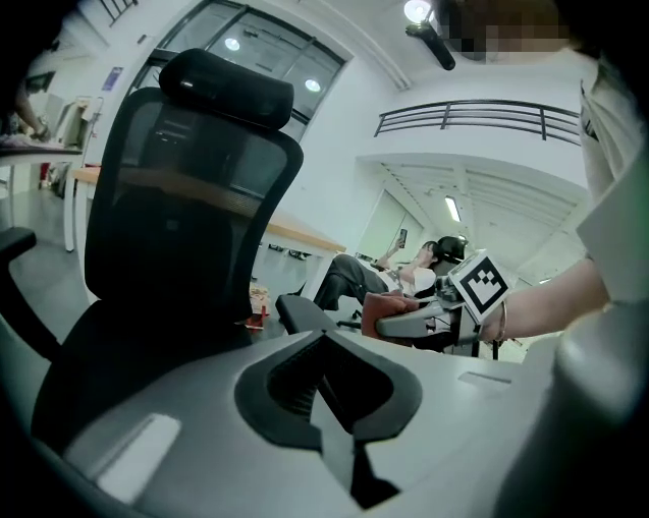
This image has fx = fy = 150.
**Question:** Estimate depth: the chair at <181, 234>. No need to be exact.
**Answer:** 27 centimeters

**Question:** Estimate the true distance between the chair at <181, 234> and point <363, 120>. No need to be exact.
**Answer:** 379 centimeters

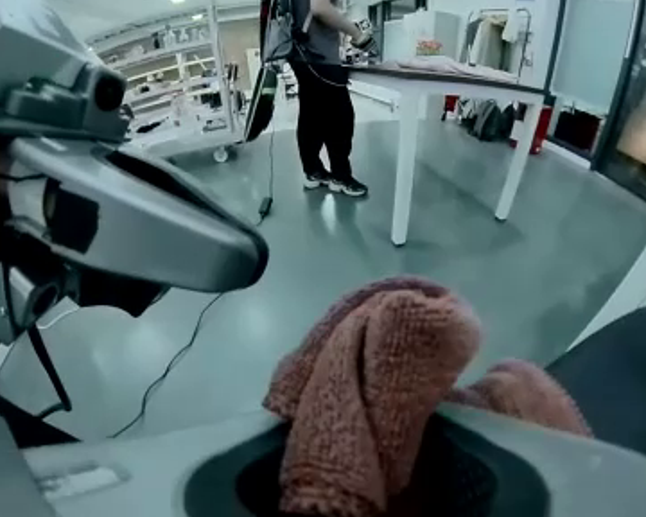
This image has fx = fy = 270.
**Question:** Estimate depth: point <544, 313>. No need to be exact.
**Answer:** 83 centimeters

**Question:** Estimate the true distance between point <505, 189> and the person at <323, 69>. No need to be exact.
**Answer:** 114 centimeters

